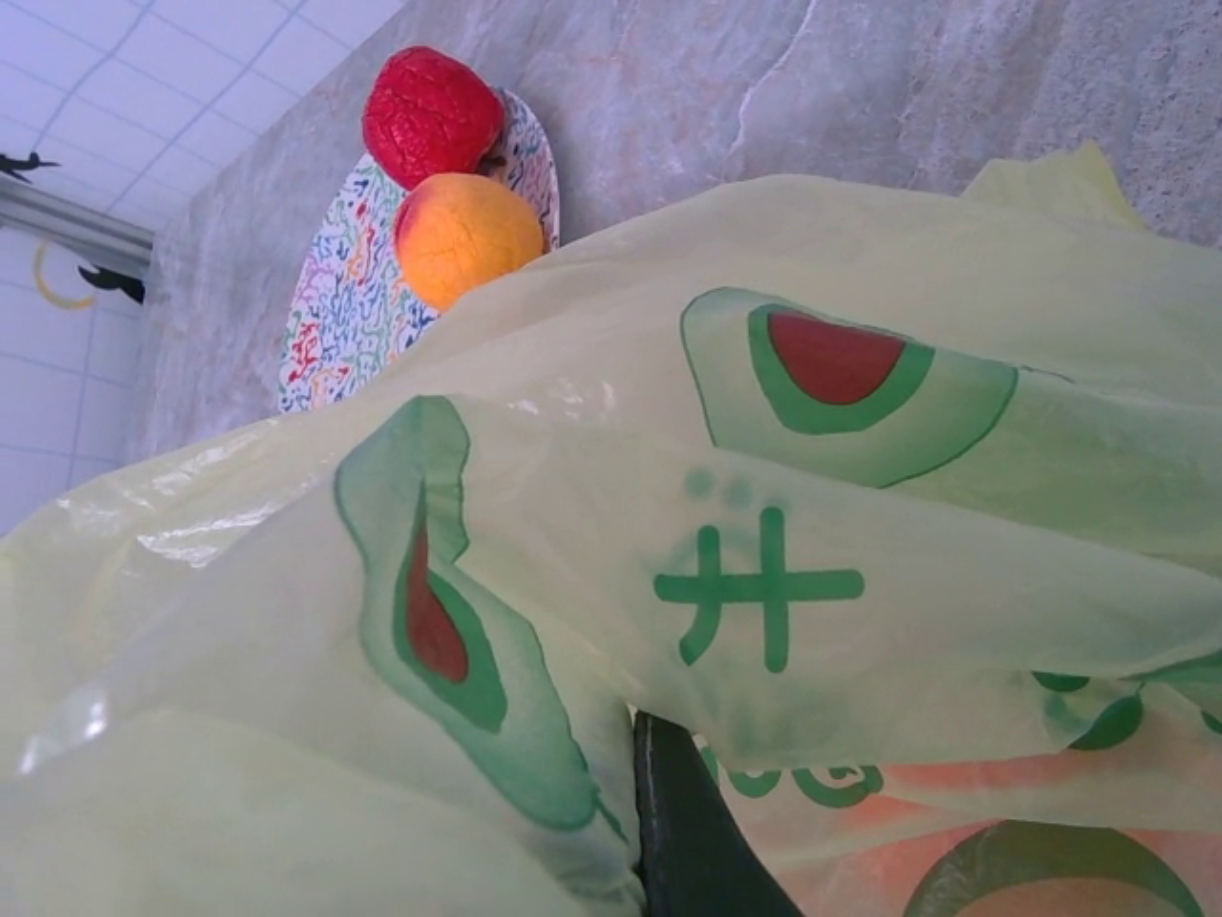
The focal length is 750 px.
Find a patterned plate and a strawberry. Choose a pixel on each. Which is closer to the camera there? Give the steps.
Patterned plate: at (354, 316), depth ≈ 45.0 cm
Strawberry: at (430, 119), depth ≈ 34.0 cm
Depths: 34.0 < 45.0
Closer: strawberry
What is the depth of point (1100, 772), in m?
0.158
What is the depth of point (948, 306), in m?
0.196
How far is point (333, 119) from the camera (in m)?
0.538
